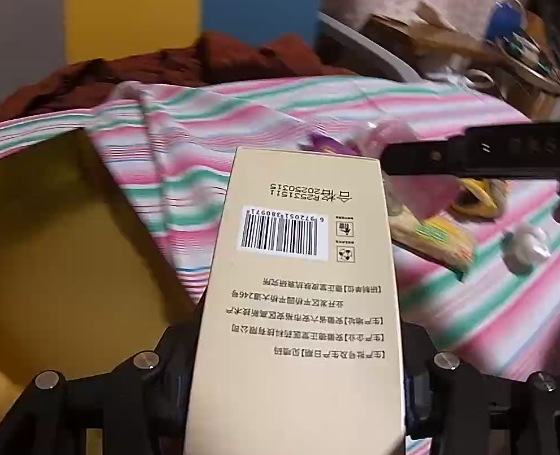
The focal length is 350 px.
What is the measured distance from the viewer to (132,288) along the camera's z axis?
0.24 m

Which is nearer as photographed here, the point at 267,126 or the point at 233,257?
the point at 233,257

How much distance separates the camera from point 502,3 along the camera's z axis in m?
1.30

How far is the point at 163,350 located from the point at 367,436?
5.4 cm

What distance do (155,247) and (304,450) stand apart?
230 millimetres

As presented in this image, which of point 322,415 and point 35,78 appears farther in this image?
point 35,78

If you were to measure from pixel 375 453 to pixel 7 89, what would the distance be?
3.632ft

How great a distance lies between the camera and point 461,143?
0.14 metres

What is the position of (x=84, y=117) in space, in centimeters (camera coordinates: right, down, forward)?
(-26.2, -14.0, 39.4)

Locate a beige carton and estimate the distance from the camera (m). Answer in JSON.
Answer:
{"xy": [303, 298], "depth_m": 0.087}

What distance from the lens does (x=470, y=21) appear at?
1.28 meters

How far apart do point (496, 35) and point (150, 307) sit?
80.27 inches

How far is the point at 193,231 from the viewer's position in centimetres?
28.1

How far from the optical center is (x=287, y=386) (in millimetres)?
74

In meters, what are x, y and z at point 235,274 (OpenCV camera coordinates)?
(-0.012, 0.012, 0.090)

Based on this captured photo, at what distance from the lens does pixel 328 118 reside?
17.61 inches

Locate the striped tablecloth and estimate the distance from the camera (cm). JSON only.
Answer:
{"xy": [472, 315], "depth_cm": 25.8}

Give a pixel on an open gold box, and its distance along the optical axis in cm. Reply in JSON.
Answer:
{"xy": [20, 235], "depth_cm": 25.1}

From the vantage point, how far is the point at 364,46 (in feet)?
2.60

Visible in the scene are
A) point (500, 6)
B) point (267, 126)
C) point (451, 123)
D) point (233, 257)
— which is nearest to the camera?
point (233, 257)
